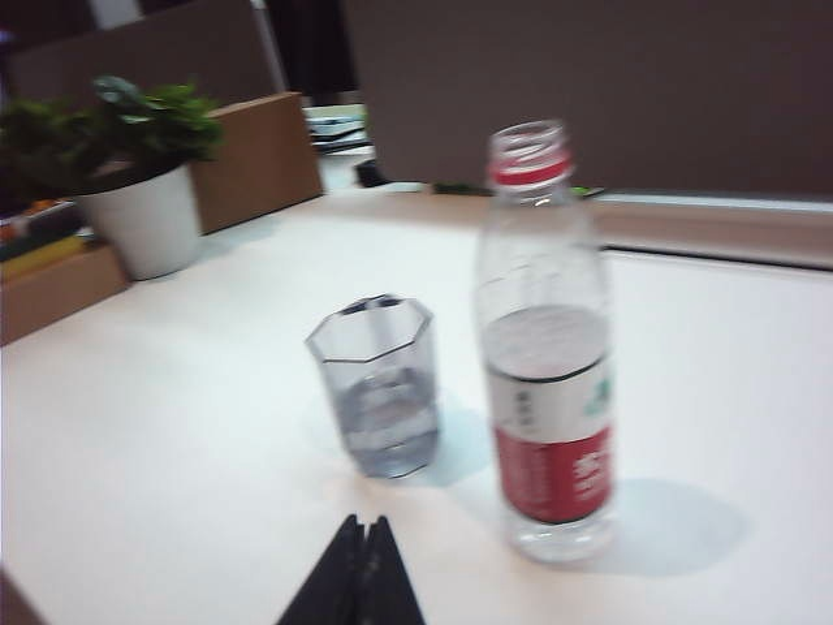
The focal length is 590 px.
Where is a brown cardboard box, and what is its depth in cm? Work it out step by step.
Location: (262, 155)
Opposite edges: (234, 104), (266, 214)
Size in pixels = sqrt((266 - 234)^2 + (214 - 104)^2) = 115 px
True size: about 18.5 cm
Depth = focal length * true size / size in pixels = 590 * 18.5 / 115 = 94.9 cm
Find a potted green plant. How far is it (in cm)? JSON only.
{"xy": [141, 171], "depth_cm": 84.9}
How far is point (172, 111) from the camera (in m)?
0.829
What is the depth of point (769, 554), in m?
0.311
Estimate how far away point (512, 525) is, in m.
0.326
